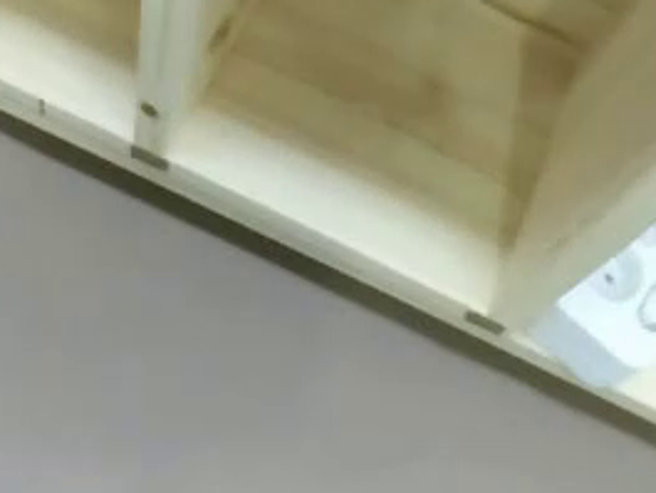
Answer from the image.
**Question:** Check whether the distance from the camera to the surface at (x=649, y=26) exceeds 20 cm.
Options: No | Yes
**Answer:** Yes

**Question:** Along the viewing direction, how far away is the surface at (x=637, y=343)?
Options: 43.7 cm | 96.0 cm
**Answer:** 43.7 cm

**Question:** Taking the surface at (x=578, y=184) as the closer one, how much farther is the surface at (x=288, y=375)?
Options: 5.0 cm | 2.9 cm | 15.3 cm | 8.8 cm
**Answer:** 8.8 cm

**Question:** Tell me the distance from the camera to the surface at (x=8, y=439).
Options: 9.8 cm | 43.5 cm | 20.7 cm | 91.6 cm
**Answer:** 43.5 cm

**Question:** What's the depth of the surface at (x=87, y=437) in this frame?
Options: 23.0 cm | 11.9 cm | 44.5 cm
**Answer:** 44.5 cm

**Question:** 20 cm — is the surface at (x=30, y=50) closer than that to the camera?
Options: Yes | No
**Answer:** No

